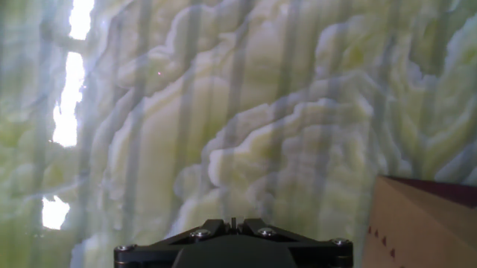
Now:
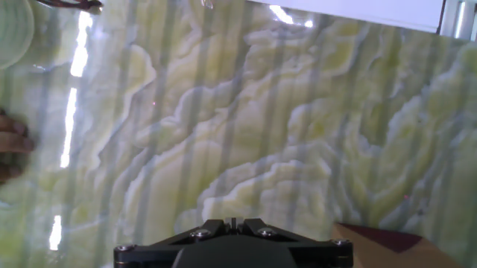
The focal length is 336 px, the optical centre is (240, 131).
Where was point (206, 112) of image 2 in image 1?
[208, 38]
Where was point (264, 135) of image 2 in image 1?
[284, 67]
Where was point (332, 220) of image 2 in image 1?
[375, 173]
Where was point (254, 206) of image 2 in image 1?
[274, 159]
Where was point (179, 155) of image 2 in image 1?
[176, 97]
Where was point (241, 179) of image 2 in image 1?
[255, 125]
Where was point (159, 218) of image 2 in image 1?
[153, 177]
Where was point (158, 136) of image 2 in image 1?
[146, 72]
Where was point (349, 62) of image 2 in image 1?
out of view
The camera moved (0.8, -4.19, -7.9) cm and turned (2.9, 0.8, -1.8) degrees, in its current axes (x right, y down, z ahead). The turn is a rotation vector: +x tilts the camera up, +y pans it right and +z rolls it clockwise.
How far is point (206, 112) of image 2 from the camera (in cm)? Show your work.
Same point in image 1: (208, 38)
Lens distortion: small
With the camera's turn undone = (208, 38) rotated by (-2.9, -0.8, 1.8) degrees = (206, 55)
Parallax in y = 55 - 112 = -57 px
Pixels from centre = 55 - 131 = -76 px
Depth = (focal length * move down - pixels from centre * move ahead) / parallax = (336 * (-4.19) - (-76) * (-7.9)) / (-57) = (-1407.84 - 600.4) / (-57) = -2008.24 / (-57) = 35.2 cm
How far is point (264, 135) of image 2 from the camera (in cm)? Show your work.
Same point in image 1: (284, 67)
Lens distortion: small
With the camera's turn undone = (284, 67) rotated by (-2.9, -0.8, 1.8) degrees = (281, 86)
Parallax in y = 86 - 135 = -49 px
Pixels from centre = 86 - 131 = -45 px
Depth = (focal length * move down - pixels from centre * move ahead) / parallax = (336 * (-4.19) - (-45) * (-7.9)) / (-49) = (-1407.84 - 355.5) / (-49) = -1763.34 / (-49) = 36.0 cm
